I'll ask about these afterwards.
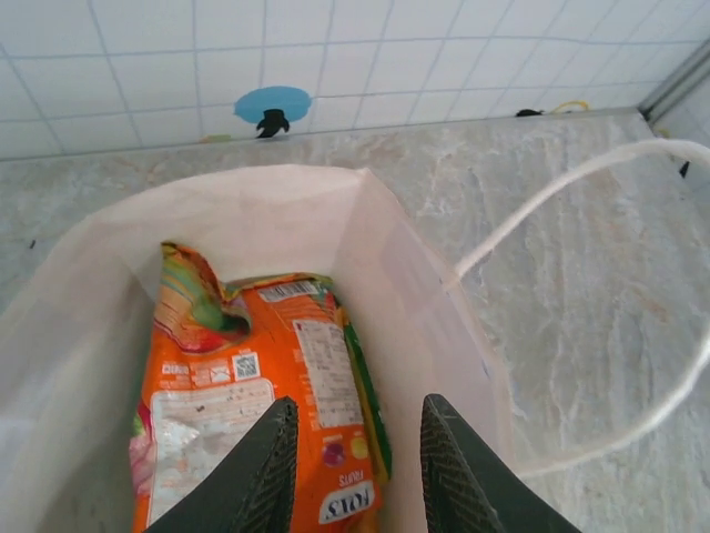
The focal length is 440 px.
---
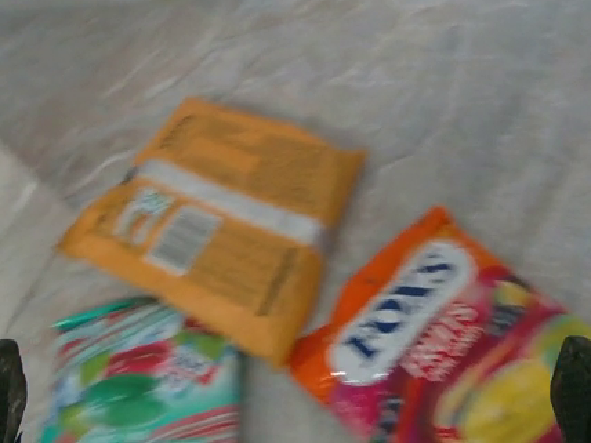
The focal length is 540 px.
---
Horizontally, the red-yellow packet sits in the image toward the right.
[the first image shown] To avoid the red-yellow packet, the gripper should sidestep right.
